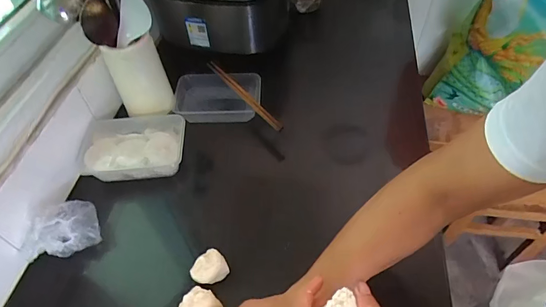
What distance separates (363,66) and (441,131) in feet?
1.21

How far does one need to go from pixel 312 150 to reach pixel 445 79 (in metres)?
0.65

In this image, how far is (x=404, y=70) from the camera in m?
1.26

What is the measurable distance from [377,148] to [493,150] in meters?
1.25

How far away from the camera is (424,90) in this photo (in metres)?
1.22

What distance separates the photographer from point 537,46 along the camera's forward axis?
84.3cm

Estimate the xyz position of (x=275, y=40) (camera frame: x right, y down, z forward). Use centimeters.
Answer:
(0.8, -33.2, 108.8)

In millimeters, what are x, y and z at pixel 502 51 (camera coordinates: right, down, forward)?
(548, -243, 885)

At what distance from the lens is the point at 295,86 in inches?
54.42

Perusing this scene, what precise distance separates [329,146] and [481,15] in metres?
0.76

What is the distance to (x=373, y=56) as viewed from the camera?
4.244ft

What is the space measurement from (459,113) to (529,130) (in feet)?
3.10

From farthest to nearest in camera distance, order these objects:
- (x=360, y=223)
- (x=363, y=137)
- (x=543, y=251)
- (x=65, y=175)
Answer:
(x=363, y=137)
(x=543, y=251)
(x=65, y=175)
(x=360, y=223)

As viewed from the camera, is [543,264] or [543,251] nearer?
[543,264]

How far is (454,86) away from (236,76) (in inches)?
26.54

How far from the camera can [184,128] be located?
649mm

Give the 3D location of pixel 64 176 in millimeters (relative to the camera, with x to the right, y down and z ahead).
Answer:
(-327, 36, 581)

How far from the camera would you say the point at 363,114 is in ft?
4.79

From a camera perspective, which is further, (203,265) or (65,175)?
(65,175)

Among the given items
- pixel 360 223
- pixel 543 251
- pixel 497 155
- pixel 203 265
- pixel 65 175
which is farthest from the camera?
pixel 543 251

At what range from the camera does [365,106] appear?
145.4 centimetres

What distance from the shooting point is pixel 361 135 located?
1506 millimetres

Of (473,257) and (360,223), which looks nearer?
(360,223)
